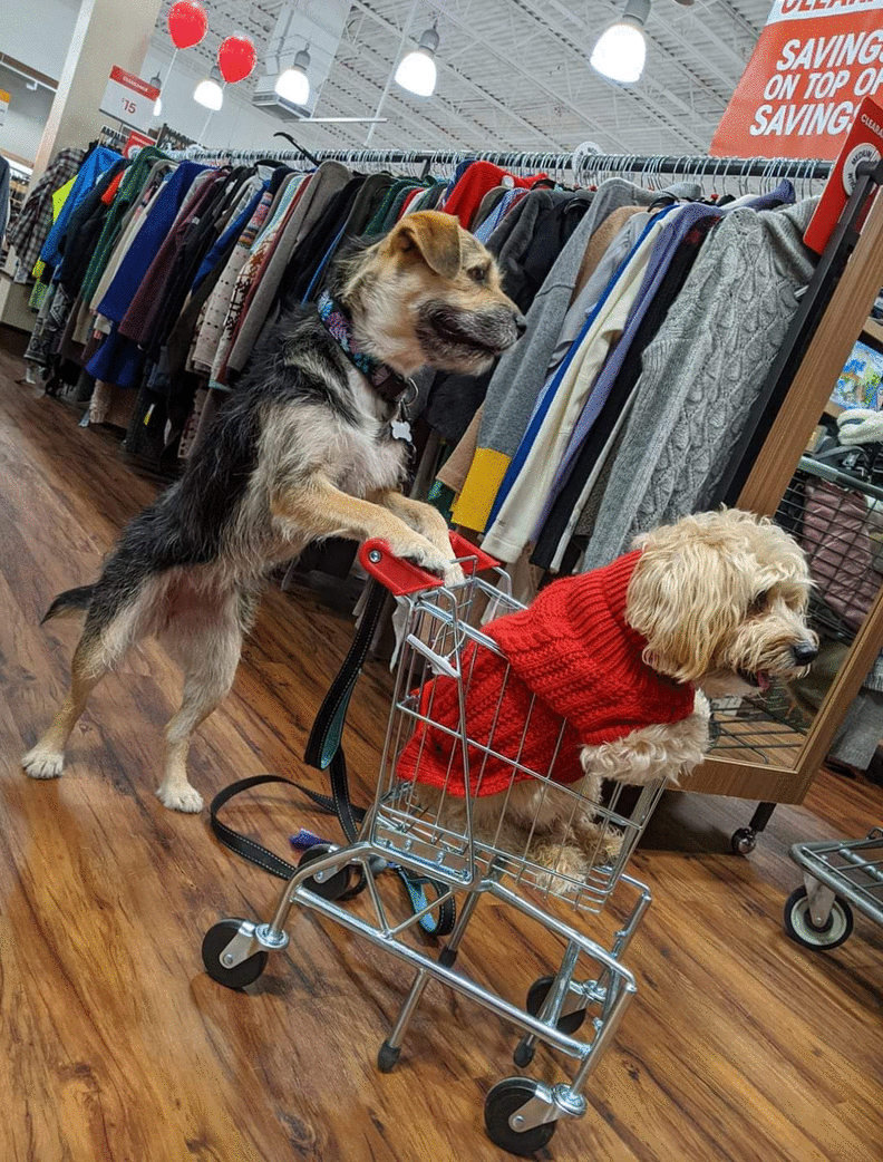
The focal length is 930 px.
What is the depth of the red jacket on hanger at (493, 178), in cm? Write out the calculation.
Edges: (462, 226), (544, 173)
Physical size: about 34.9 cm
Size in pixels = sqrt((544 - 462)^2 + (226 - 173)^2) = 98 px
Distance from the camera = focal length * physical size / size in pixels = 930 * 34.9 / 98 = 331.2 cm
